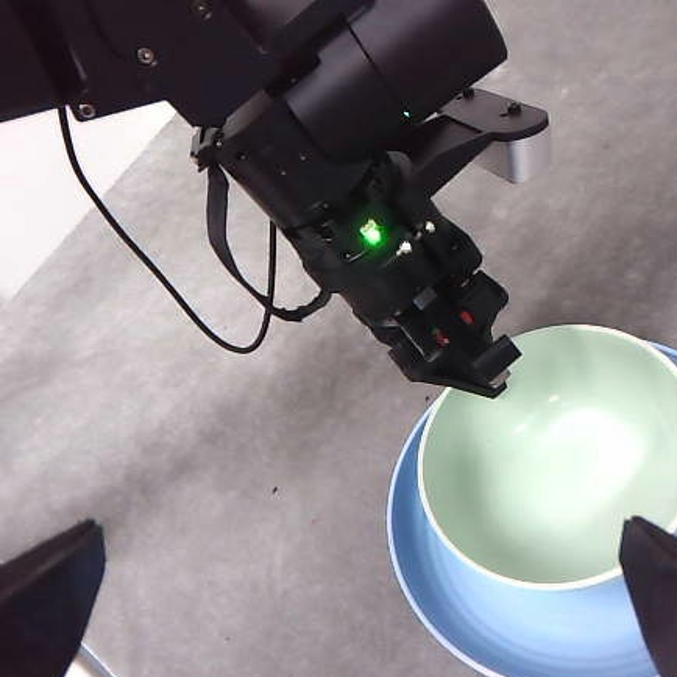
Because of the green bowl at column 534, row 474, which side of the frame is the risky lane, right or left?
Answer: right
Would the test x < width / 2 evaluate to true for the blue plate at column 559, row 643?
Answer: no
